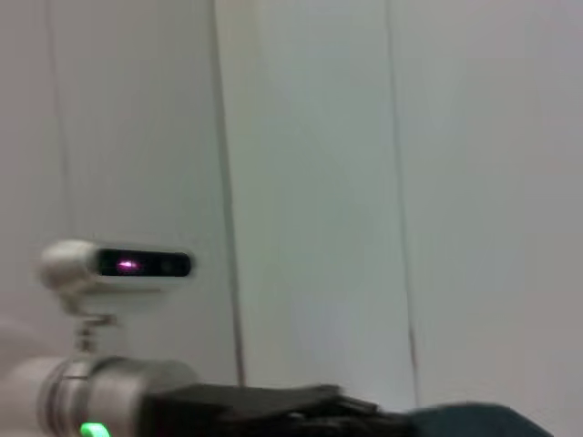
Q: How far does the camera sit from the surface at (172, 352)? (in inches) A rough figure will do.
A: Somewhere near 42 inches.
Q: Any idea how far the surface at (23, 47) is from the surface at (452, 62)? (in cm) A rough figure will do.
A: Somewhere around 79 centimeters.
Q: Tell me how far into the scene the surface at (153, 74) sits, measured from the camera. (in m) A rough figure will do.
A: 1.06 meters from the camera.
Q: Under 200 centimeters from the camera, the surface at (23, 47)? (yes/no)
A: yes
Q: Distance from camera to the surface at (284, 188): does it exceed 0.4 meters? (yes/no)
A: yes
